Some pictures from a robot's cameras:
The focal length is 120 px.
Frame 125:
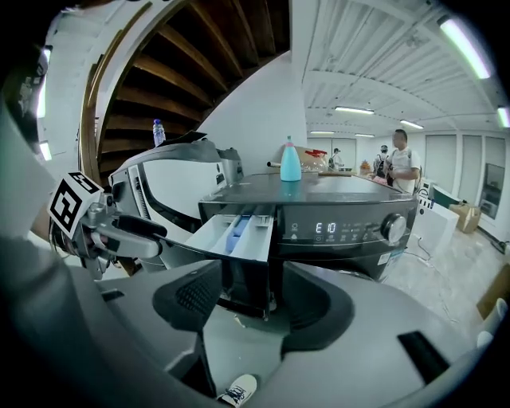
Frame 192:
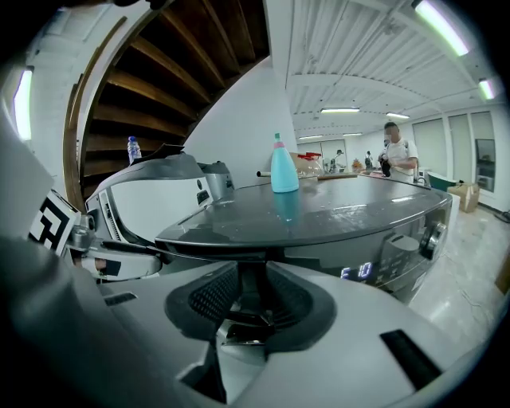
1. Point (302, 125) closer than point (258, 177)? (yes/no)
No
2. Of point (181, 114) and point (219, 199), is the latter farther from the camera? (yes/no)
No
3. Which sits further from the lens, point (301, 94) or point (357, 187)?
Ranking point (357, 187) and point (301, 94) by depth, the farther comes out as point (301, 94).
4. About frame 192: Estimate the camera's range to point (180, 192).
Point (180, 192) has a depth from the camera of 17.2 inches.
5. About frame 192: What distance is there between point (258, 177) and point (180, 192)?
From point (258, 177) to point (180, 192) it is 47.7 inches.
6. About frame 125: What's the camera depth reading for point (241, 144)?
The distance from the camera to point (241, 144) comes out to 61.3 inches.
